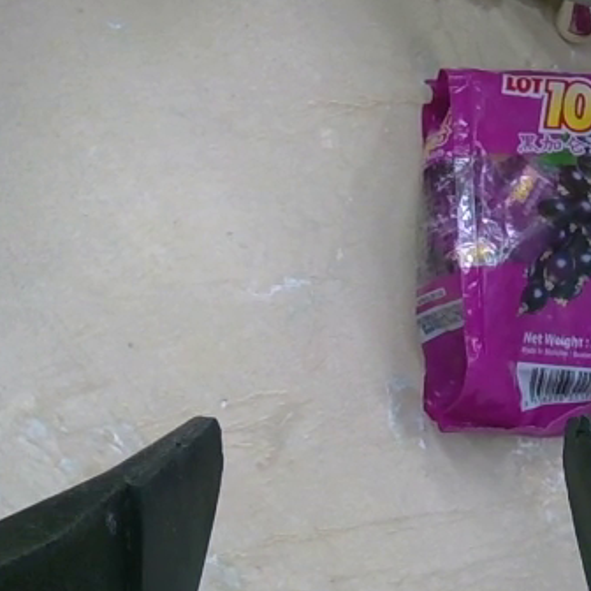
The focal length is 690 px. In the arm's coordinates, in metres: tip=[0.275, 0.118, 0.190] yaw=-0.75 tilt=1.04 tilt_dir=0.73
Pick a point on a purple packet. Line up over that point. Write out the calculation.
Purple packet: at (570, 298)
Where the gripper would land: (334, 442)
Error right in the picture ≈ 0.097 m
Error up in the picture ≈ 0.060 m
Picture right, in the arm's axes = (cos(yaw), sin(yaw)) = (cos(-0.75), sin(-0.75)) = (0.732, -0.682)
Picture up, in the arm's axes = (-sin(yaw), cos(yaw)) = (0.682, 0.732)
Move = error right × picture right + error up × picture up = 0.097 × (0.732, -0.682) + 0.060 × (0.682, 0.732) = (0.112, -0.022) m
New position = tip + move = (0.275, 0.118) + (0.112, -0.022) = (0.387, 0.096) m
Distance to move = √(0.112² + (-0.022)²) = 0.114 m
Lined up before moving (within 0.02 m)? 0.114 ≥ 0.02, so no
